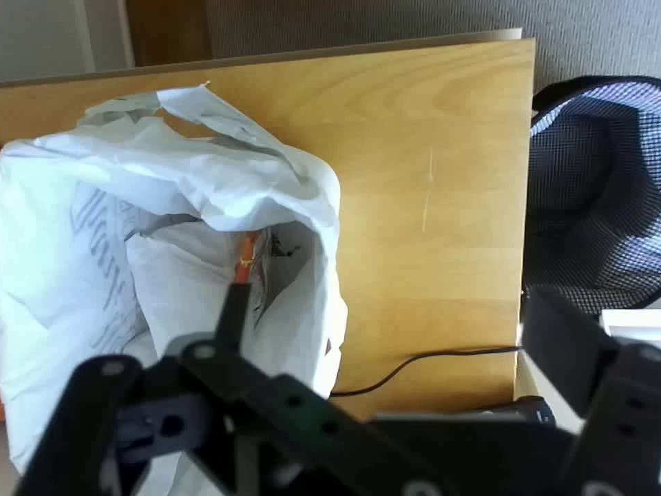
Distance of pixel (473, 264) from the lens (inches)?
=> 22.2 in
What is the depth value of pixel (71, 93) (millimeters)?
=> 572 mm
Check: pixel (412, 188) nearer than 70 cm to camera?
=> yep
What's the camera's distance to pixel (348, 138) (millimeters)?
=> 540 mm
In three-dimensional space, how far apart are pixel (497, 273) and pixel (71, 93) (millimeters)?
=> 527 mm
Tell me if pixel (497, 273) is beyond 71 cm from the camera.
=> nope
